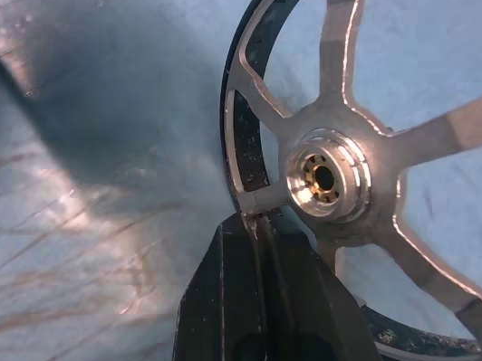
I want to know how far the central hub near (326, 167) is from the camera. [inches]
About 2.9 in.
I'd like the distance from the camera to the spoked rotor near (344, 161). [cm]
About 6.9 cm.
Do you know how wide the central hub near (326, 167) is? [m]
About 0.017 m.
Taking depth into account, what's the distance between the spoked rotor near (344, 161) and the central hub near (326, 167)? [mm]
About 5 mm.
